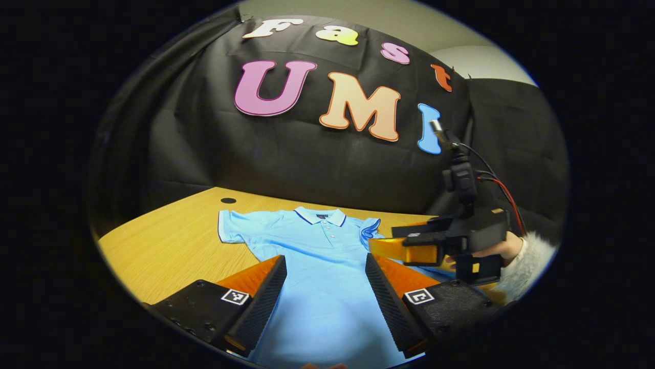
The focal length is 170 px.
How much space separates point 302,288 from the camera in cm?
19.2

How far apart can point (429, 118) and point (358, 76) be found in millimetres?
397

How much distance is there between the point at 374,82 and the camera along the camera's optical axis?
551mm

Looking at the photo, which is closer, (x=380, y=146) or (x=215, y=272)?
(x=215, y=272)

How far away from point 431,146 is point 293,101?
0.632m

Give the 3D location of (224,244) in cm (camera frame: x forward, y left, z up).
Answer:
(25.3, 19.8, -12.3)

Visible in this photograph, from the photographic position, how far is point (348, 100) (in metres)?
0.554

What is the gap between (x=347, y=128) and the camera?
1.901 feet

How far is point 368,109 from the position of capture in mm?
570

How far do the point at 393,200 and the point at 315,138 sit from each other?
1.425ft

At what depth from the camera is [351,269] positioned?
25.5 cm

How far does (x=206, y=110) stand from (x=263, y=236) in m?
0.629

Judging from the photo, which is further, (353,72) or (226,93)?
(353,72)

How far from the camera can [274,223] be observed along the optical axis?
0.392 meters

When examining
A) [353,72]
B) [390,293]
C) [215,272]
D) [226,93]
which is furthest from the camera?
[353,72]

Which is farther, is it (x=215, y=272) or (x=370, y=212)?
(x=370, y=212)

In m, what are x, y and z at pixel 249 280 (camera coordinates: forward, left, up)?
(0.091, 0.056, -0.075)

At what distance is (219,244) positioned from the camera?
249 mm

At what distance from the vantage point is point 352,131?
58.4cm

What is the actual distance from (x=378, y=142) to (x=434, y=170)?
12.97 inches

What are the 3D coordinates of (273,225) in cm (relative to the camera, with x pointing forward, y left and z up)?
(38.3, 13.4, -10.4)

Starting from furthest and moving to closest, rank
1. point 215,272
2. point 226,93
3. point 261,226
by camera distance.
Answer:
1. point 226,93
2. point 261,226
3. point 215,272

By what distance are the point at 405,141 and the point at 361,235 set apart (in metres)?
0.493
